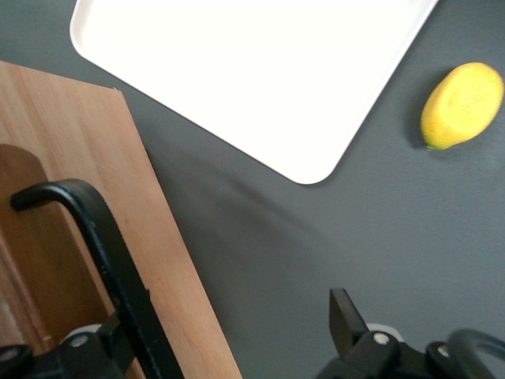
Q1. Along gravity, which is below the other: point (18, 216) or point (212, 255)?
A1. point (212, 255)

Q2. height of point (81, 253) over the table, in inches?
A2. 9.8

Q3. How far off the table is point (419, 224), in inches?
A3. 0.0

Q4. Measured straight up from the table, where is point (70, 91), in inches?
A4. 7.6

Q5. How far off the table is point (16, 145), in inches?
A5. 9.9

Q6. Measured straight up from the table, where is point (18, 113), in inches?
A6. 9.4

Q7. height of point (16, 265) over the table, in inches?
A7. 11.1

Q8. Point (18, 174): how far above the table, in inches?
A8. 10.2

